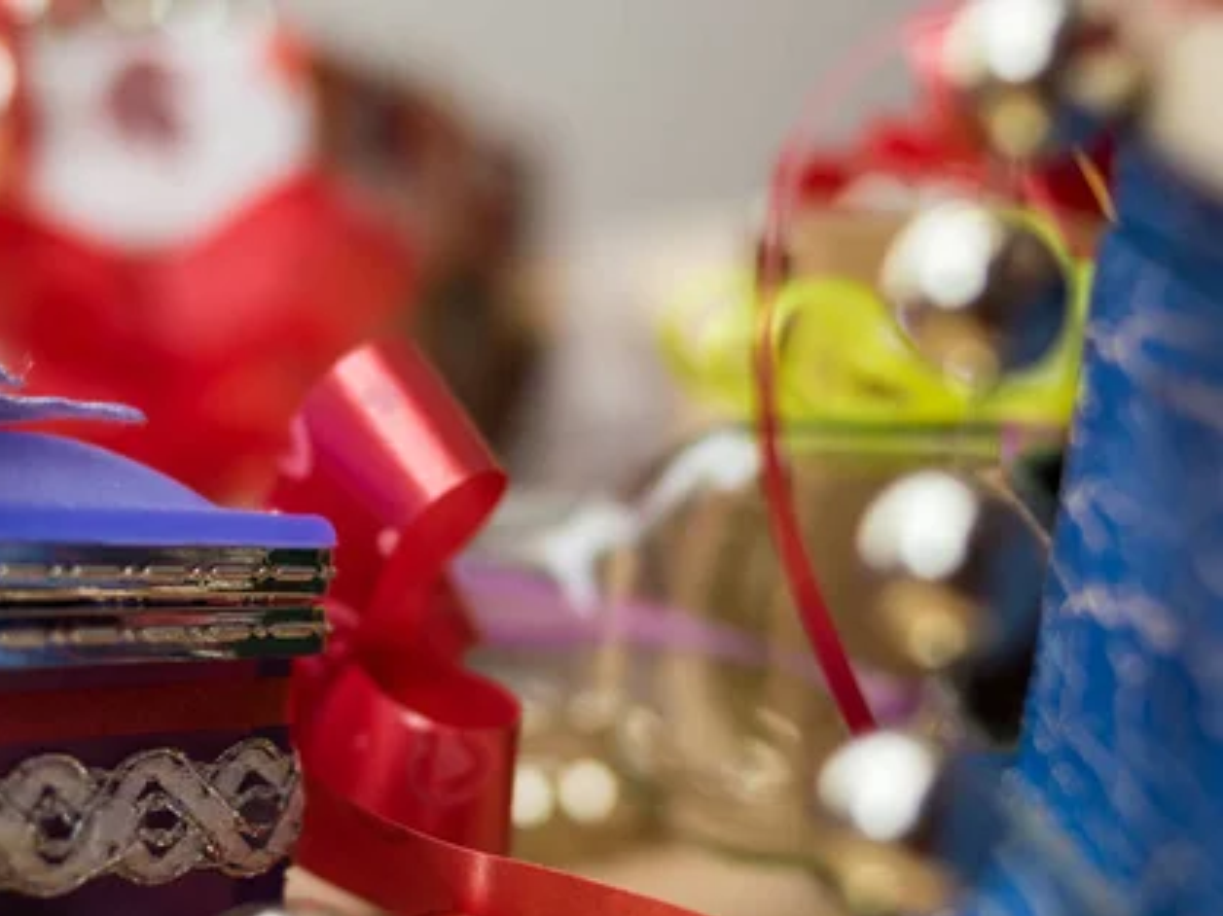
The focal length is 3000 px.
[INFO] which farther pixel (690,581) or the red ribbon tail at (521,899): pixel (690,581)
[INFO] pixel (929,275) z-depth: 26.6 cm
[INFO] the gold ornament at (953,570) depth from viewpoint: 27.2 cm
[INFO] distance the red ribbon tail at (521,899) to the gold ornament at (953,570): 5.4 cm
[INFO] lens-to-pixel (74,850) distance: 26.7 cm
